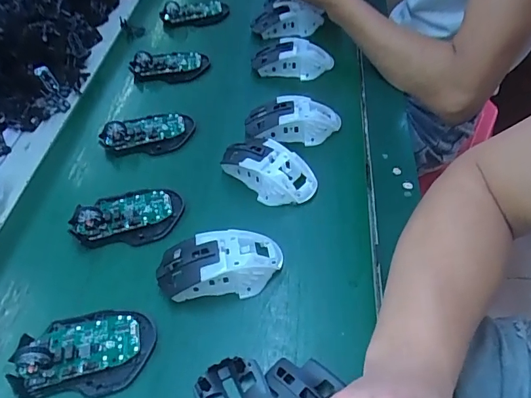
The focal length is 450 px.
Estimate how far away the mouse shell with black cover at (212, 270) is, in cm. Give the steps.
Edge pixels: (156, 270), (283, 263)
Physical size ≈ 11.9 cm
Size in the image = √((283 - 156)² + (270 - 263)²) = 127 px
Depth = focal length × physical size / size in the image = 450 × 11.9 / 127 = 42.2 cm
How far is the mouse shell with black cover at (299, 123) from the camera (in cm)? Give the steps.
Edge pixels: (249, 113), (341, 126)
Physical size ≈ 11.3 cm
Size in the image = √((341 - 249)² + (126 - 113)²) = 93 px
Depth = focal length × physical size / size in the image = 450 × 11.3 / 93 = 54.7 cm
